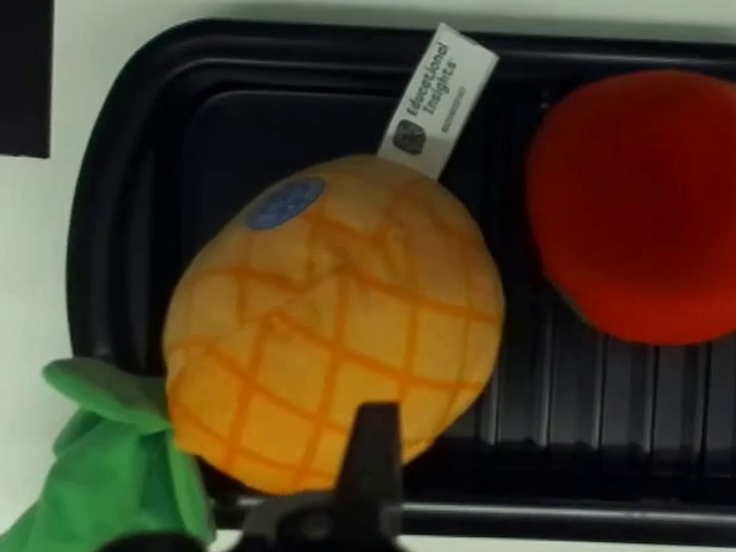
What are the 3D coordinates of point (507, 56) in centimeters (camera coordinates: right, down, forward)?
(4.3, -6.7, 27.7)

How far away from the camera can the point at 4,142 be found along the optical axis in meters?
0.317

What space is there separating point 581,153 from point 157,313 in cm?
14.5

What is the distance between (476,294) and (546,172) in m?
0.040

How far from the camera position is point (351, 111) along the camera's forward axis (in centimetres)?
30.0

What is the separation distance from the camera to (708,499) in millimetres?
277

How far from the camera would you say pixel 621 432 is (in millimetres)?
289

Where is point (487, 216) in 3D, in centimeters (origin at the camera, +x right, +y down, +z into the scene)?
(3.9, -1.9, 29.3)

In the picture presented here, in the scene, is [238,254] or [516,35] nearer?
[238,254]

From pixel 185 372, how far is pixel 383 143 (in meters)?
0.092

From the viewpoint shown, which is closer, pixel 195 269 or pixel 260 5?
pixel 195 269

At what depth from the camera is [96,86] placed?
1.029 ft

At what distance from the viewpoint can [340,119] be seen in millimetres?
300

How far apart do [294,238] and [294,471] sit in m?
0.062

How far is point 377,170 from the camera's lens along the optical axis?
25.5 cm

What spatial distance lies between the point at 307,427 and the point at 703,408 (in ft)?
0.443

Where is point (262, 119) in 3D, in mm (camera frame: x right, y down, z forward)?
(-33, -50, 303)

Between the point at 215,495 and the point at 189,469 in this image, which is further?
the point at 215,495

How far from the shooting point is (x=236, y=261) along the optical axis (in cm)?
24.3

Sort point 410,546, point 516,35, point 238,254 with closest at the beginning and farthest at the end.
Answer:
point 238,254 < point 516,35 < point 410,546

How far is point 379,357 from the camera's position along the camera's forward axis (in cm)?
23.0

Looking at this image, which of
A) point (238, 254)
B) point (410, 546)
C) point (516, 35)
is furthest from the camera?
point (410, 546)

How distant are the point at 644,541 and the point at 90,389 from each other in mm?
173
